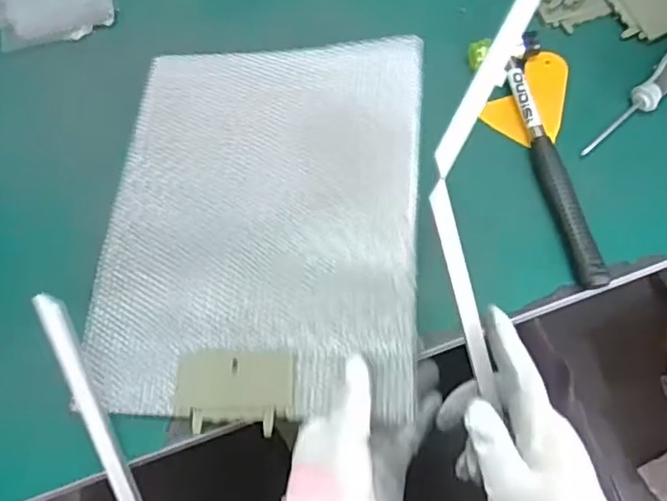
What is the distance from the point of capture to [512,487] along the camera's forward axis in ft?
1.20

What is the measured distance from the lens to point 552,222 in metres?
0.49

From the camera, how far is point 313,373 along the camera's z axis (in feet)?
1.41

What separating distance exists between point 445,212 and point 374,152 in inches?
5.10

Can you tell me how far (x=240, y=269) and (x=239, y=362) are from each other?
0.264ft

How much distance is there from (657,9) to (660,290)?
29.58 inches

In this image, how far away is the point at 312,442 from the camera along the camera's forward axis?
0.41 metres

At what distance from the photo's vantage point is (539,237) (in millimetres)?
495

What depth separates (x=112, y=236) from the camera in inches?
19.87

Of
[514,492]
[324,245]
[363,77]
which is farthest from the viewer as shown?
[363,77]

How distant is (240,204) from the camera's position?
513 mm

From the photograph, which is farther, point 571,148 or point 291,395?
point 571,148

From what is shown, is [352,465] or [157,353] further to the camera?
[157,353]

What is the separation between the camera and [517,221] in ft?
1.66

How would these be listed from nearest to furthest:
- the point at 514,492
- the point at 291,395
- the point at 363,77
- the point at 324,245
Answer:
the point at 514,492 → the point at 291,395 → the point at 324,245 → the point at 363,77

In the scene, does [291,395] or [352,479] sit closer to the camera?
[352,479]

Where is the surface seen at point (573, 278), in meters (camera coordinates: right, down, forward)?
(0.185, 0.021, 0.476)

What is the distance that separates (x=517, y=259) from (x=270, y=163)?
218 mm

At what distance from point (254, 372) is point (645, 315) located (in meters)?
0.98

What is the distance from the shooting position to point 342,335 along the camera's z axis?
439 millimetres

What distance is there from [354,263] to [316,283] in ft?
0.11

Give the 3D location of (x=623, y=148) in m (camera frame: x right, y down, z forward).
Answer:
(0.256, -0.090, 0.546)

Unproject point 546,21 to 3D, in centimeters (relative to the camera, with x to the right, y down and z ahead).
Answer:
(19.9, -21.4, 57.8)
